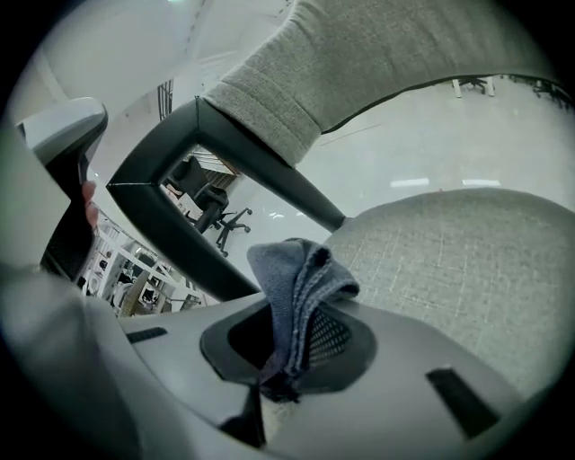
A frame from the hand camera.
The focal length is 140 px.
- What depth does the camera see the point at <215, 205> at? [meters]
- 1.260 metres
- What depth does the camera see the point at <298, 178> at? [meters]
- 0.148 metres
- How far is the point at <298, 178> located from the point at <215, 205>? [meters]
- 1.384 metres
